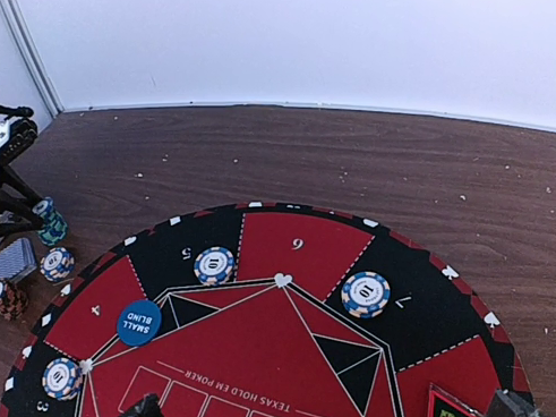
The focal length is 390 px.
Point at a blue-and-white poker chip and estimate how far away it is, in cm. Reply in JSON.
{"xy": [365, 291], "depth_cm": 32.1}
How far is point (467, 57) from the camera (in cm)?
46.7
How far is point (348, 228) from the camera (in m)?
0.384
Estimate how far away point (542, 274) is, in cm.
32.5
